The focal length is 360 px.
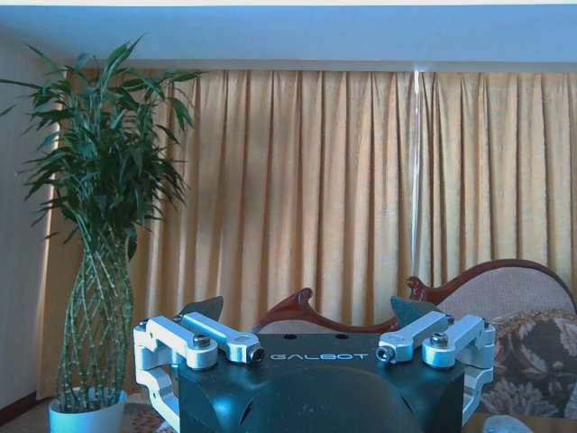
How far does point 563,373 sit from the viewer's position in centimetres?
143.4

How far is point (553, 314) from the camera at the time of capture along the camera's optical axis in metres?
1.527

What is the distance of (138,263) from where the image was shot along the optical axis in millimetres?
2418

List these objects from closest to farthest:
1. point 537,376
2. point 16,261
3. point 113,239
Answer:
point 537,376, point 113,239, point 16,261

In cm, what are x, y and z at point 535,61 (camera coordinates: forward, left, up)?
(220.6, -153.6, 100.0)

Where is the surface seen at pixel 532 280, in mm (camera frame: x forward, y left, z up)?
(1751, -1205, -292)

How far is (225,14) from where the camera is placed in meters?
1.784

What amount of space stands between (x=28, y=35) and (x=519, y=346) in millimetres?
3028

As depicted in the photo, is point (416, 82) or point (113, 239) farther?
point (416, 82)

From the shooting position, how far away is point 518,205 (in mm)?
2374

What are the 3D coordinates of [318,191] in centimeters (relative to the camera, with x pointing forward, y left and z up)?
(240.7, -19.4, 20.0)

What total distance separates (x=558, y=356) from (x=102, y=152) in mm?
2199

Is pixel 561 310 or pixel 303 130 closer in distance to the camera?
pixel 561 310

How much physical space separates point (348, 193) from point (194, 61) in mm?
1362

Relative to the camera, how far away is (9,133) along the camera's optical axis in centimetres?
212.1

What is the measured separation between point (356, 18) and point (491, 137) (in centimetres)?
130.7

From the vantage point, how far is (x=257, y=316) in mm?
2355

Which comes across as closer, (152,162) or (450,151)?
(152,162)

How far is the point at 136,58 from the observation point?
2314 millimetres

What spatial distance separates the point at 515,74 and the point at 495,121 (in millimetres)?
362

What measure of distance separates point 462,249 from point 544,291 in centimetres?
69.0

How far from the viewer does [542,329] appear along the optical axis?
4.918 feet

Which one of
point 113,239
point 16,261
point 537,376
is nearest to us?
point 537,376
